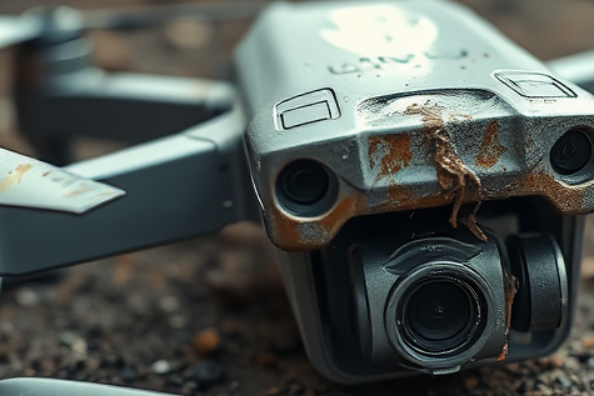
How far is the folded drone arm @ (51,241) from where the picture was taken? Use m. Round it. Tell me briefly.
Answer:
It's 0.51 m away.
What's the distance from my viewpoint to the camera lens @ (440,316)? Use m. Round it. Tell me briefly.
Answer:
The camera lens @ (440,316) sits about 0.49 m away.
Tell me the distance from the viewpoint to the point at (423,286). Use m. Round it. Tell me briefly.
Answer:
Somewhere near 0.48 m.
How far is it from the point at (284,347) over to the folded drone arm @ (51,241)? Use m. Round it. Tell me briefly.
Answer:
It comes to 0.09 m.
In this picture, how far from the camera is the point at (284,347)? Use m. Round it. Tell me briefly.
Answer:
0.57 m or so.
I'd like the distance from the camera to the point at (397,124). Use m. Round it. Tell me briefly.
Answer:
Around 0.46 m.
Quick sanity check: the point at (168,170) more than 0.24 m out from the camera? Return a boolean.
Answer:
true
